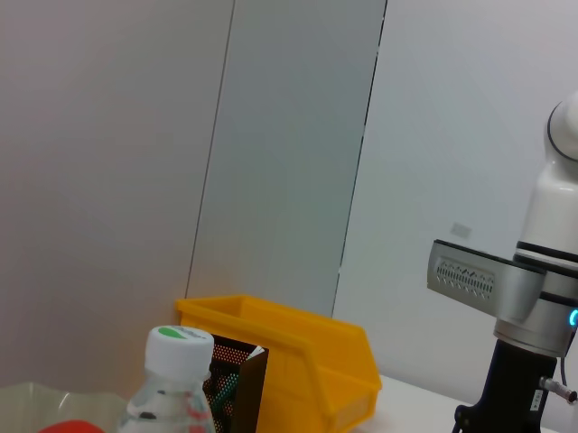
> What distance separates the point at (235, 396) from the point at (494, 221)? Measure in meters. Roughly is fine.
Approximately 0.58 m.
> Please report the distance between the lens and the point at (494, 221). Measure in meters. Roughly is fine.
About 0.88 m.
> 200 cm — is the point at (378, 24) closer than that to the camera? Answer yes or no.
Yes.
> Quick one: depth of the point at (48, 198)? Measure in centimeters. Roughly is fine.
48 cm.
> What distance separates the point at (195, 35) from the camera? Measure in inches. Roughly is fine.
It's roughly 23 in from the lens.
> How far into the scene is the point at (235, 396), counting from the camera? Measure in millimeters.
Depth: 468 mm.
